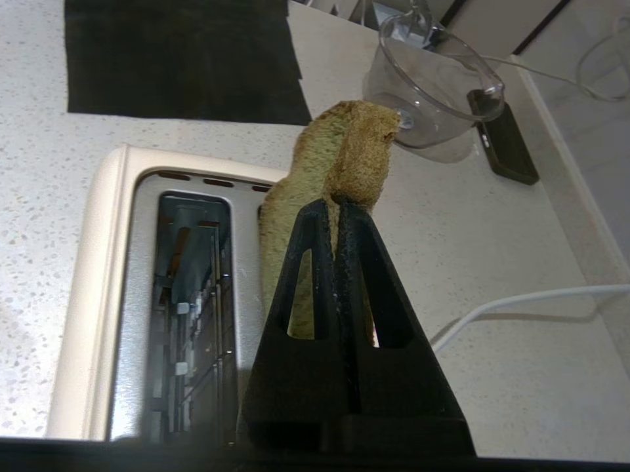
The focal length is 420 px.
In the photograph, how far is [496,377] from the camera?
0.424 m

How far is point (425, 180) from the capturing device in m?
0.534

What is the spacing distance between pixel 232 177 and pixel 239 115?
0.805ft

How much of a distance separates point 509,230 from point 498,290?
105 mm

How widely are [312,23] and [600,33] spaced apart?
0.398m

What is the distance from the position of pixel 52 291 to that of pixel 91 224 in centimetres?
17.2

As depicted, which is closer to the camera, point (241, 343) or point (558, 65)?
point (241, 343)

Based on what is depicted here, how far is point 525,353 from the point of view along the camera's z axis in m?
0.458

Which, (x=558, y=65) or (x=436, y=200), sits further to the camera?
(x=558, y=65)

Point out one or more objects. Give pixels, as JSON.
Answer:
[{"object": "bread", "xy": [328, 171]}]

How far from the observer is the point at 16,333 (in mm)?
266

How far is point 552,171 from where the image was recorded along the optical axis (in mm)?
641

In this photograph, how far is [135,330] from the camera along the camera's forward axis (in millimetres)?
144

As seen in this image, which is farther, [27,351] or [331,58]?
[331,58]

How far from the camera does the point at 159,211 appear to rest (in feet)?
0.574

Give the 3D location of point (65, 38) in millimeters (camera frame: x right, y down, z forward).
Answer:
(-231, -183, 379)

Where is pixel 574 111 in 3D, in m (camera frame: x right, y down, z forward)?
(0.371, -0.179, 0.629)

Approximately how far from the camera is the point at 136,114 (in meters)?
0.363
